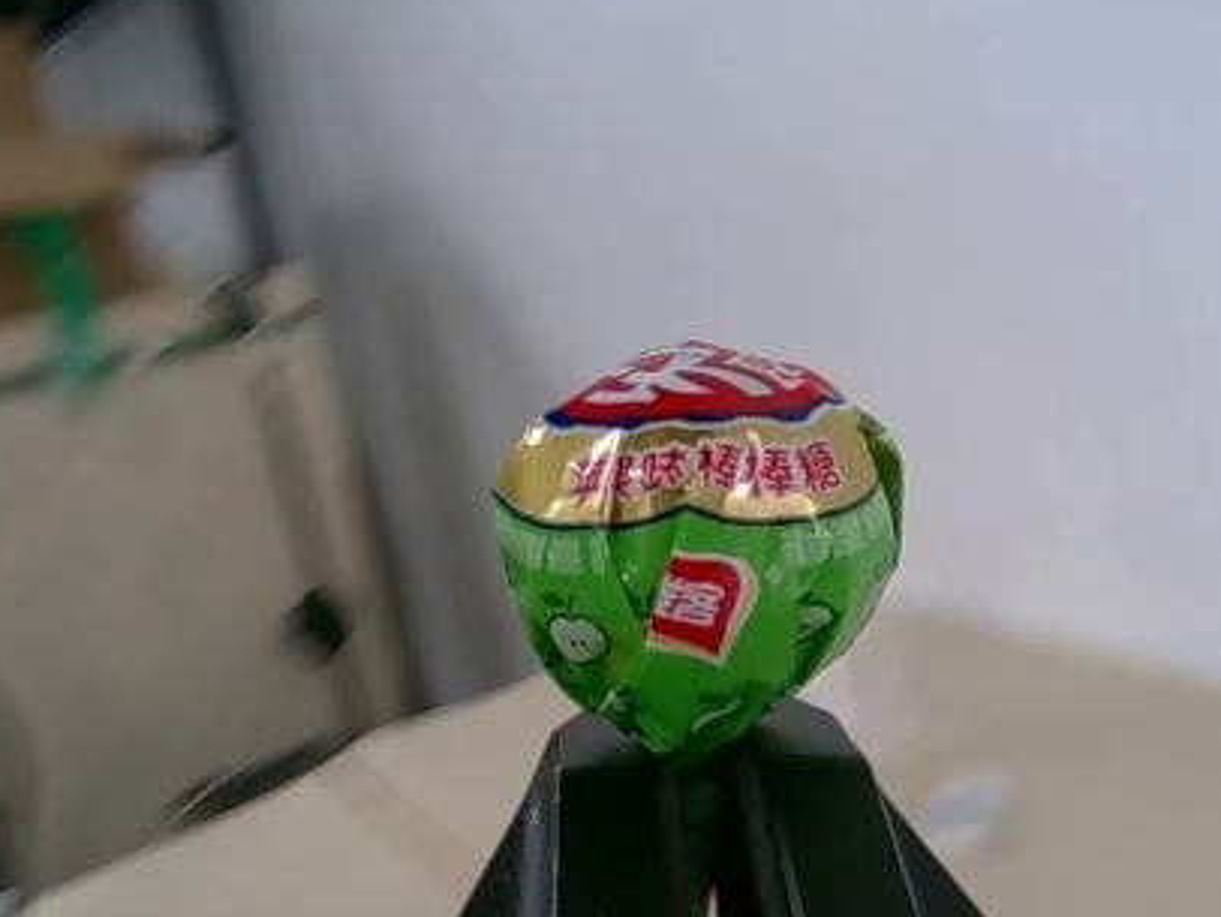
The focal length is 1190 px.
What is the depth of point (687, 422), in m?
0.077
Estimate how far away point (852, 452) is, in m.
0.078
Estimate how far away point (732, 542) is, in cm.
7.3
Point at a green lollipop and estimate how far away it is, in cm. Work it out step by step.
Pixel: (699, 548)
Opposite edges: (535, 658), (856, 408)
Size in pixels = sqrt((856 - 535)^2 + (658 - 408)^2) = 407 px
True size ≈ 2.7 cm
Depth = focal length * true size / size in pixels = 1190 * 2.7 / 407 = 7.9 cm
